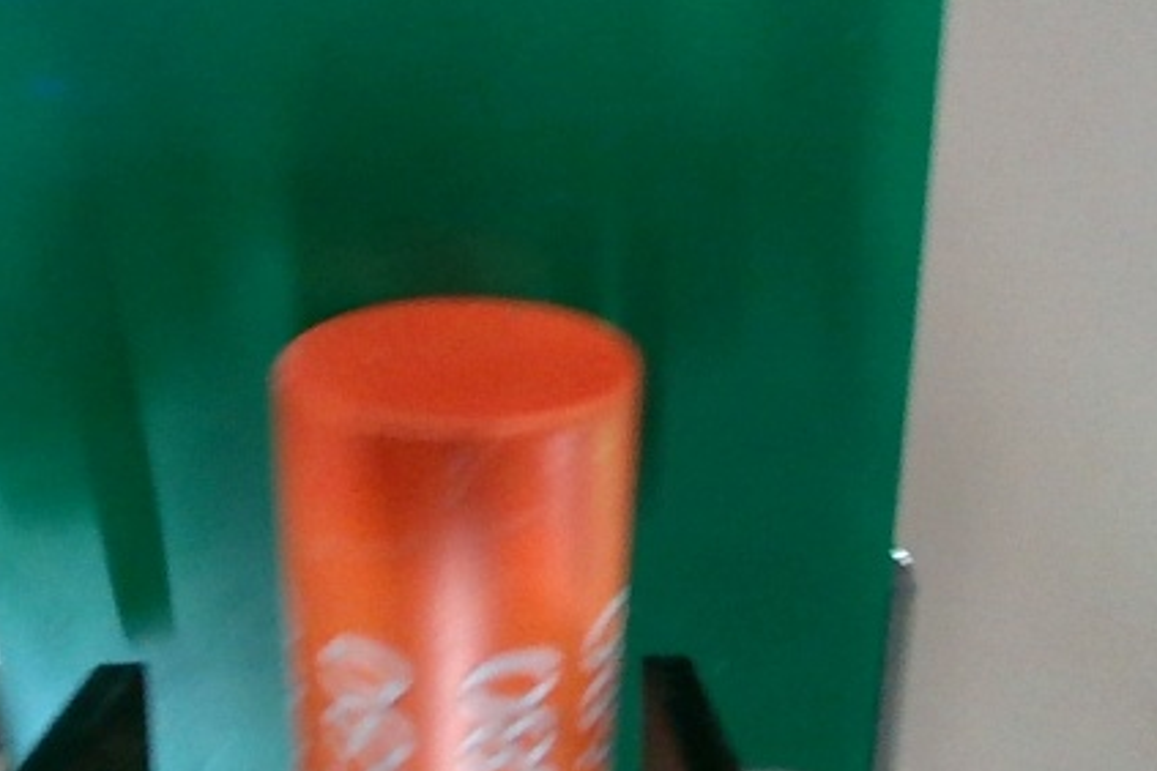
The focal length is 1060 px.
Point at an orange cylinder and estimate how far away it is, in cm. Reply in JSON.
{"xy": [452, 433], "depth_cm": 12.0}
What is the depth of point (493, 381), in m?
0.13
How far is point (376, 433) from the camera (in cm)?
12.2
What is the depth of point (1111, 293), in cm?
26.1
